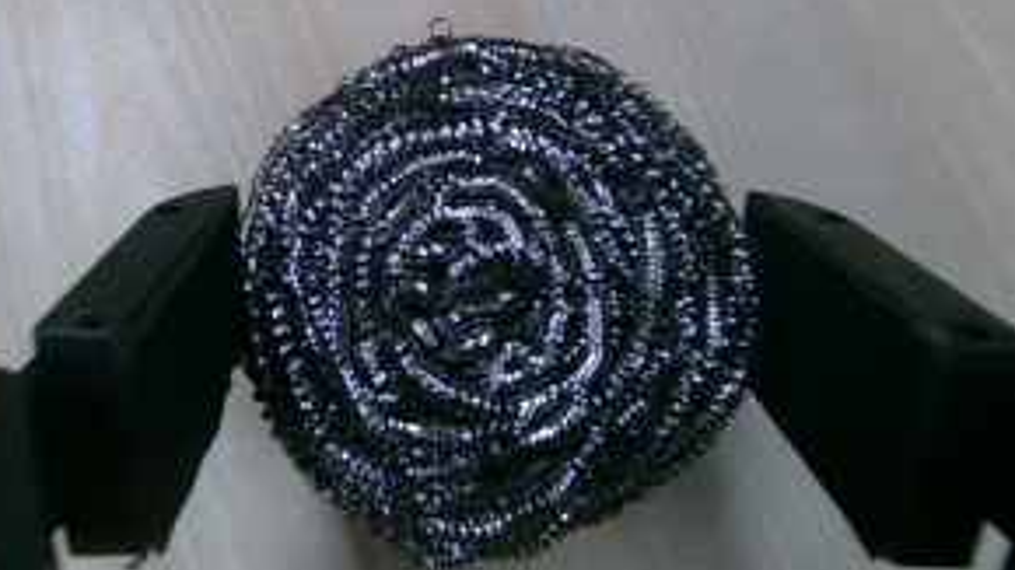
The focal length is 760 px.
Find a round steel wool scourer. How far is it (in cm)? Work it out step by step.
Position in the image: (502, 295)
Edges: (371, 68), (607, 517)
Size in pixels = √((607 − 371)² + (517 − 68)²) = 507 px
True size ≈ 5.5 cm
Distance = focal length × true size ÷ size in pixels = 760 × 5.5 ÷ 507 = 8.2 cm
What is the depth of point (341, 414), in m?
0.08
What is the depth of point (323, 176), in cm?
8.6
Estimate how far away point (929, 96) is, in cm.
11.6
